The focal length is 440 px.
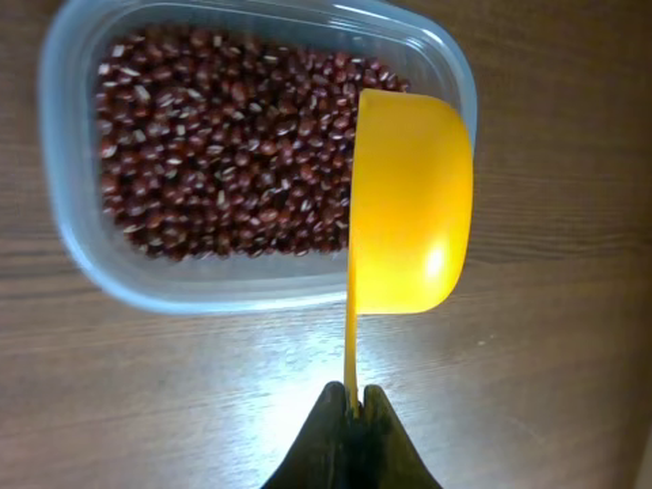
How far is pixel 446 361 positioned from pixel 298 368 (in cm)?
11.6

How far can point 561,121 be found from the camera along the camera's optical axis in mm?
304

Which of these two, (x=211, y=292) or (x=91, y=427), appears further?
(x=91, y=427)

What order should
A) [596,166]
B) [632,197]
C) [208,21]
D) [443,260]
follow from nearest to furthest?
[443,260] → [208,21] → [596,166] → [632,197]

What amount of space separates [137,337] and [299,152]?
131mm

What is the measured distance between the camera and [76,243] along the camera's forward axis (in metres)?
0.148

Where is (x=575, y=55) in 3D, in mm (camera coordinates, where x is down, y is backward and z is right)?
(-133, -294, 175)

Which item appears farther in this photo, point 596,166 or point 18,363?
point 596,166

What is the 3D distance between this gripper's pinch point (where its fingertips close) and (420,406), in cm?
25.2

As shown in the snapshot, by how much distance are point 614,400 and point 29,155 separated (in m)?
0.512

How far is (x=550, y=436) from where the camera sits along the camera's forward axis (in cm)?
39.4

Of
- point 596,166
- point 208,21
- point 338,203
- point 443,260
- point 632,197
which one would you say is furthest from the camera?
point 632,197

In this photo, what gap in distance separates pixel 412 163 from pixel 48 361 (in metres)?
0.217

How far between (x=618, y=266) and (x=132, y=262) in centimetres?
38.6

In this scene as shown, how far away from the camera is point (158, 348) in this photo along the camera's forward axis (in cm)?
24.2

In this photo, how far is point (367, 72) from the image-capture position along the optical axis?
199mm

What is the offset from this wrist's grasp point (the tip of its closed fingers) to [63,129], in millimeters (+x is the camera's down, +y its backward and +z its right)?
(-69, -44, -86)

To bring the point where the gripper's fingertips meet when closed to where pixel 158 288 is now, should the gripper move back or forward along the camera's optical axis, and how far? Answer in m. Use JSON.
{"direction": "forward", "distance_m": 0.071}

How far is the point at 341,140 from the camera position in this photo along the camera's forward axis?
0.203 meters

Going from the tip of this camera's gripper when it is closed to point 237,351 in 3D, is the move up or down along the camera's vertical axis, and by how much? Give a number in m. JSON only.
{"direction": "down", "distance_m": 0.027}

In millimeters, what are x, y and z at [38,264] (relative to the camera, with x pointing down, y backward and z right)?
(9, -212, -132)

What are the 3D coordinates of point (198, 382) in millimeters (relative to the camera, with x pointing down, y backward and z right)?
(78, -255, -71)

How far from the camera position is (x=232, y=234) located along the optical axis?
0.648 ft

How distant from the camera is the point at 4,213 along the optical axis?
203 millimetres

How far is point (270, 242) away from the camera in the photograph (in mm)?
205

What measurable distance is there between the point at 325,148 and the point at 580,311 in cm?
29.3

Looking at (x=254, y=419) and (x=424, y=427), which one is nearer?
(x=254, y=419)
